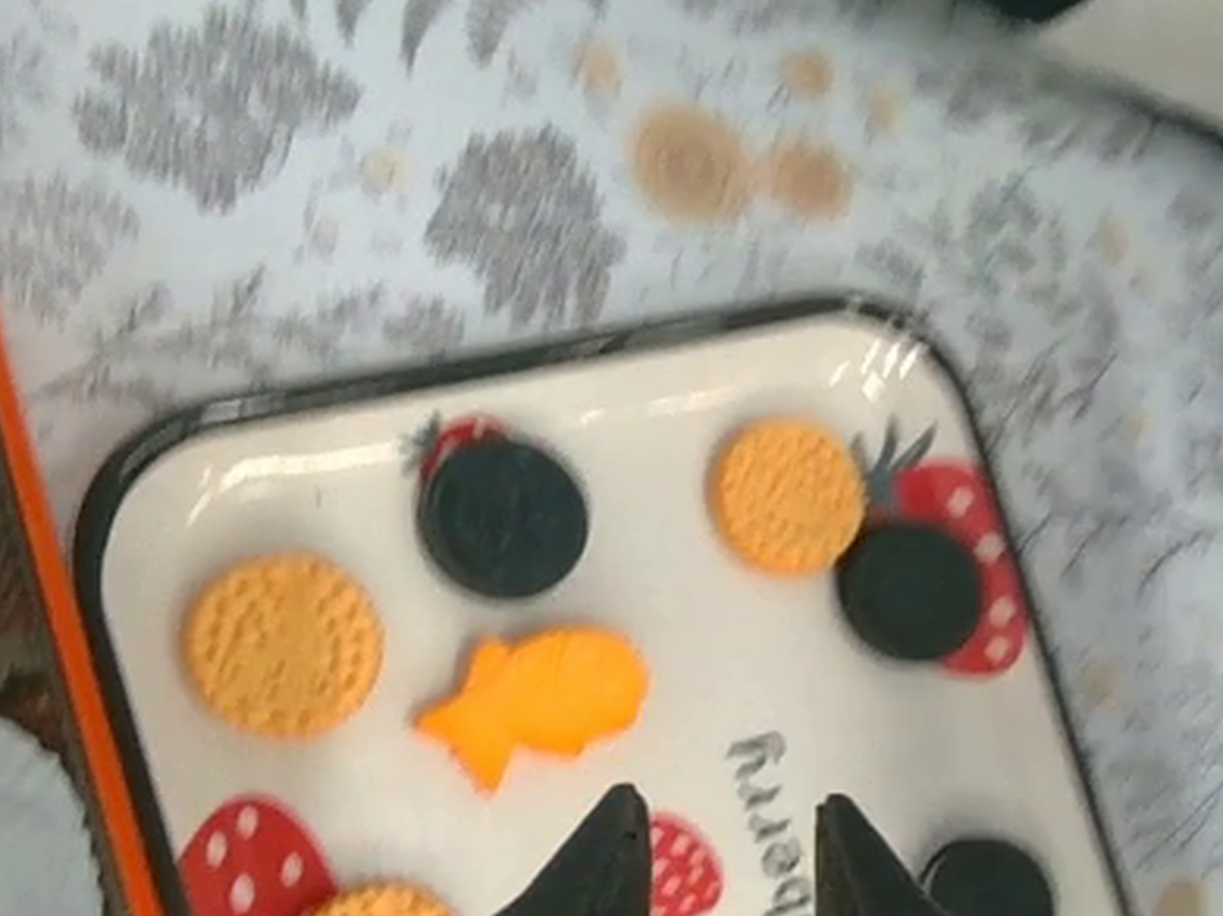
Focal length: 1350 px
Tell me the width of the black cookie @ (503, 522) in the real world. Answer in a sentence.

I'd say 45 mm.

how far away is the white strawberry-print tray @ (791, 723) from the camera in this shot
Tell me briefly.

405 mm, roughly.

What's the range from the camera to the black cookie @ (503, 522)? Tell me briefly.

About 371 mm.

